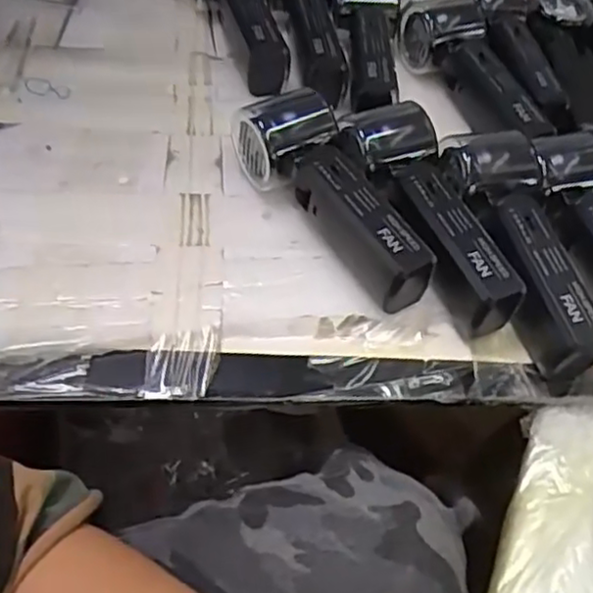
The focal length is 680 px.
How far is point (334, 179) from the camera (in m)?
0.394
